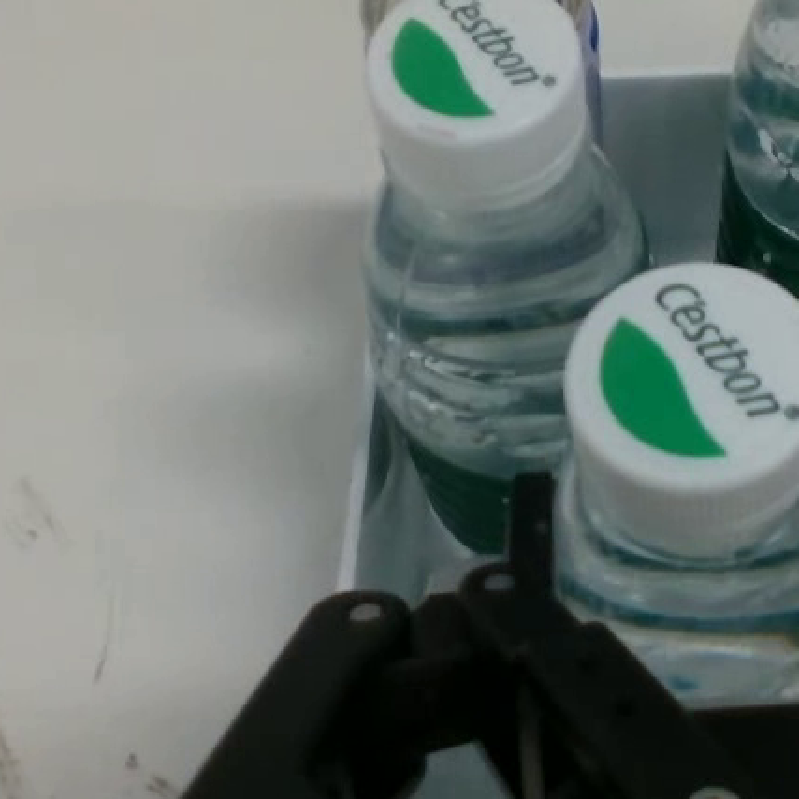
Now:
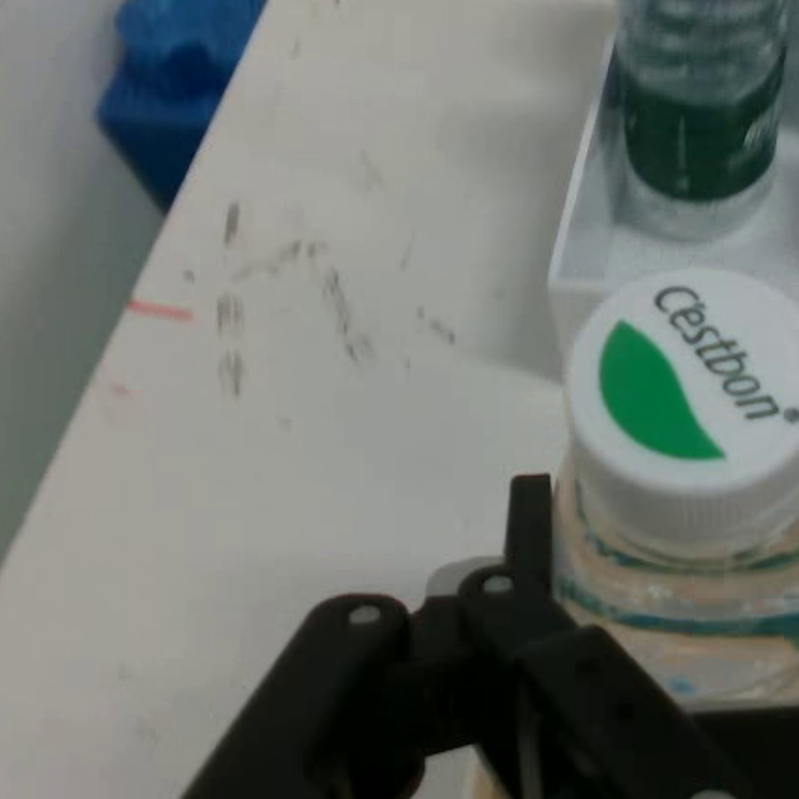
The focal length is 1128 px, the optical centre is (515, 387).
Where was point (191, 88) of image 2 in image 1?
out of view
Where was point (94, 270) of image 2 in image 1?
out of view
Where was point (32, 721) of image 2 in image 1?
out of view
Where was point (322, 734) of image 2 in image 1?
on the gripper
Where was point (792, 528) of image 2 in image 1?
moved
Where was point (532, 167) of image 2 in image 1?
[287, 475]
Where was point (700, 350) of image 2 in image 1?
moved
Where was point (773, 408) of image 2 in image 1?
moved
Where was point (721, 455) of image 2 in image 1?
moved
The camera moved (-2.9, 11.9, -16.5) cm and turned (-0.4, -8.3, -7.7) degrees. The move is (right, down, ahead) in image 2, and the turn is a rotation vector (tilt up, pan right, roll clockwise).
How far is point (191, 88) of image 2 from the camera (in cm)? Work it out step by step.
In image 1: out of view, so can't triangulate
Estimated depth ≈ 66.7 cm
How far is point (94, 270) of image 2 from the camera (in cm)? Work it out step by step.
In image 1: out of view, so can't triangulate
Estimated depth ≈ 72.2 cm
